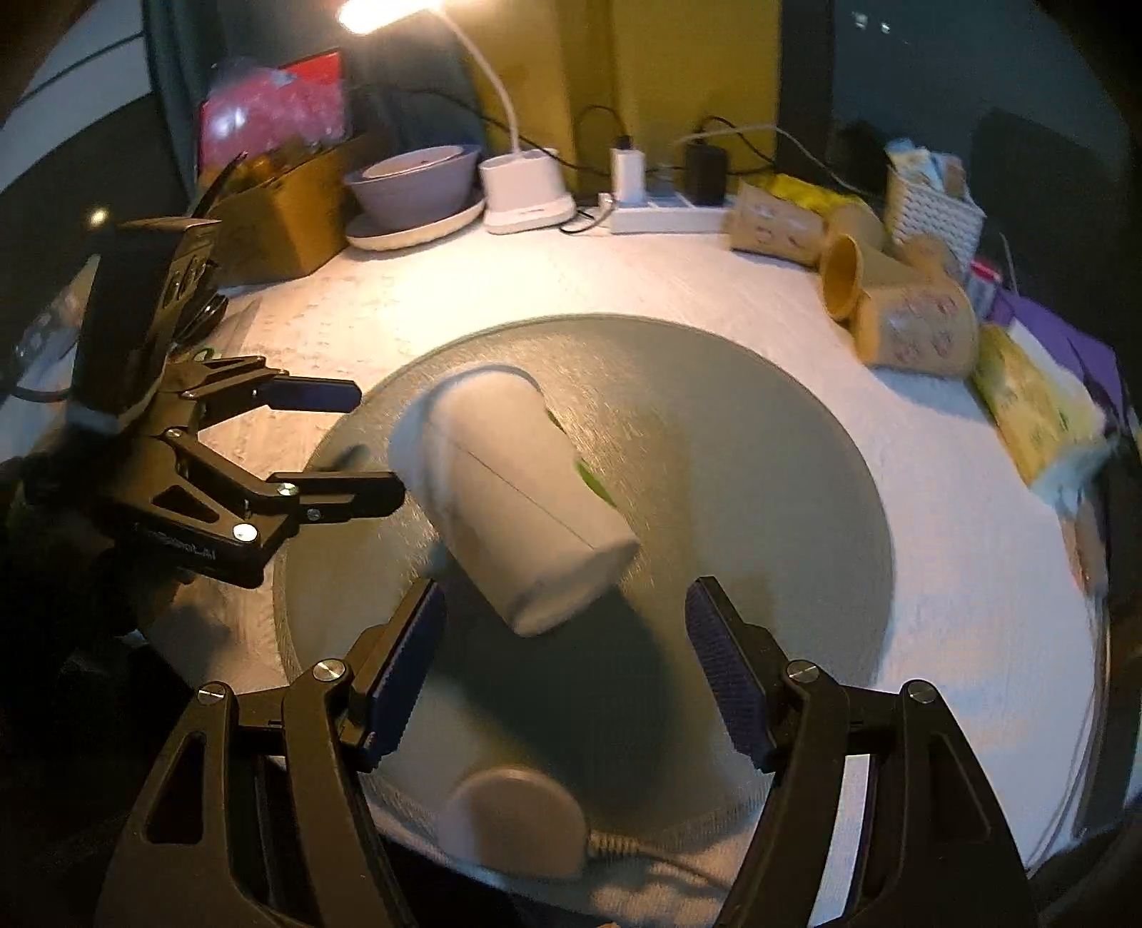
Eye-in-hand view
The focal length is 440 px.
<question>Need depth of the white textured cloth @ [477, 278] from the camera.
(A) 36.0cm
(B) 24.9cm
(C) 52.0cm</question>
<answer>(A)</answer>
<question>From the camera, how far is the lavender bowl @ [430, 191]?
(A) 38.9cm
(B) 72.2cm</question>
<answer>(A)</answer>
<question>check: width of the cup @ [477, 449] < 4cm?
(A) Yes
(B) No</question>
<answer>(B)</answer>
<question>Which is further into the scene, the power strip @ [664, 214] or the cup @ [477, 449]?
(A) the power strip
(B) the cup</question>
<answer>(A)</answer>
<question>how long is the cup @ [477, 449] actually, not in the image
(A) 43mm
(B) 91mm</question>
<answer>(B)</answer>
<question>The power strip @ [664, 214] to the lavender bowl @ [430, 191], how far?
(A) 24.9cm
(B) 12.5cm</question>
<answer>(A)</answer>
